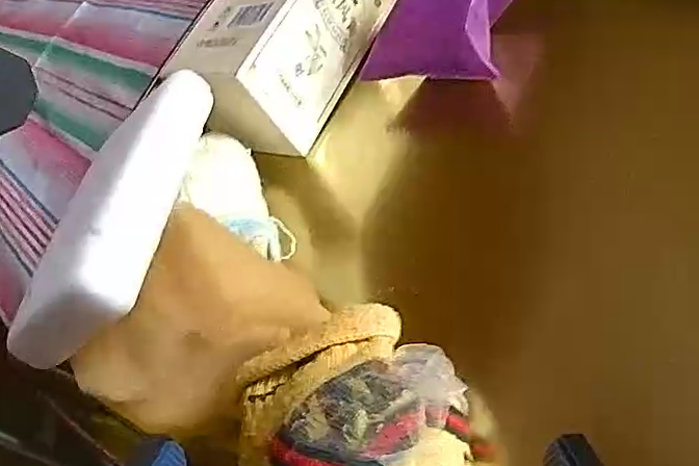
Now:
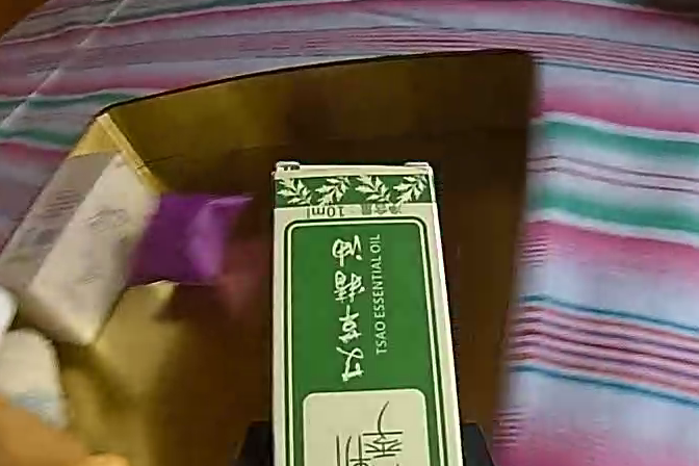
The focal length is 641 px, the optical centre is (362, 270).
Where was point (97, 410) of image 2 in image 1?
[311, 245]
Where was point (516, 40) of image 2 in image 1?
out of view
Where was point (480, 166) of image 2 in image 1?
out of view
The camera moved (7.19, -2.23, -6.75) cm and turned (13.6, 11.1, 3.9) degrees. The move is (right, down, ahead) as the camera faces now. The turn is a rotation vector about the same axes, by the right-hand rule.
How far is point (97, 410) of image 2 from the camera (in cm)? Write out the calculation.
Same point in image 1: (311, 245)
Lens distortion: too large to triangulate
Estimated depth ≈ 30.0 cm
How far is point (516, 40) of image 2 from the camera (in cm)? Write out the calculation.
Same point in image 1: out of view, so can't triangulate
Estimated depth ≈ 36.9 cm
